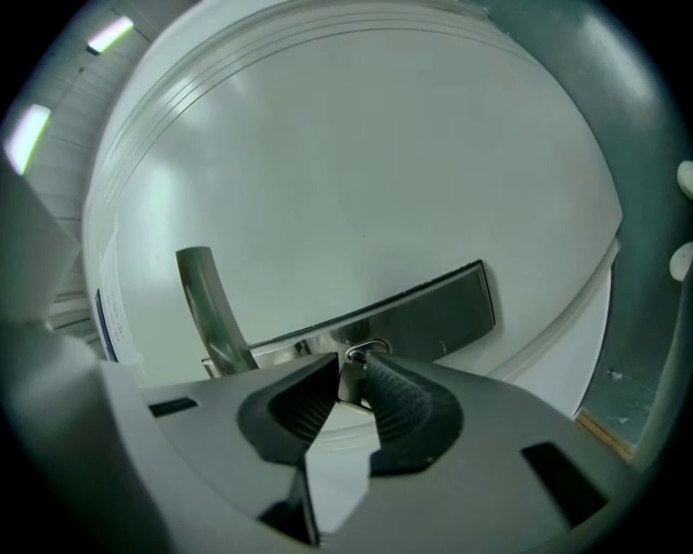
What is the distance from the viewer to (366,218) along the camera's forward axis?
0.479ft

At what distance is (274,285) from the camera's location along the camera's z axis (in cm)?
15.3

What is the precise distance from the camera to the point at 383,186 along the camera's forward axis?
0.472ft

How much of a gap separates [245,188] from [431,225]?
0.655 ft

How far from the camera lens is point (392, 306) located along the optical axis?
138 millimetres

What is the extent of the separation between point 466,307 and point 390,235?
101mm

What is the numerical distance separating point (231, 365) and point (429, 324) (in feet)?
0.56

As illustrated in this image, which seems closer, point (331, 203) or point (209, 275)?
point (209, 275)

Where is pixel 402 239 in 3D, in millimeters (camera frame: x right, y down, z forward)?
(50, -32, 144)

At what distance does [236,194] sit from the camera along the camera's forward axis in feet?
0.50

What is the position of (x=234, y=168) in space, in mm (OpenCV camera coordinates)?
(-136, -127, 151)

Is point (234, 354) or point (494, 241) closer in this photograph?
point (234, 354)

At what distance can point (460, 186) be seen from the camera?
0.14 meters

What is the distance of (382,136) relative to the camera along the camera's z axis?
141 mm

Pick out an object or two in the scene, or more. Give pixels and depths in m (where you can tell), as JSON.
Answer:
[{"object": "brushed metal lock plate", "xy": [433, 315], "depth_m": 0.136}, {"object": "small metal key", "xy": [352, 377]}, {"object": "lever handle", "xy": [206, 303], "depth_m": 0.096}]

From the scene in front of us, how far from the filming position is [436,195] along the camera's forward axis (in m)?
0.14

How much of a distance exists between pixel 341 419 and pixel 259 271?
187 millimetres
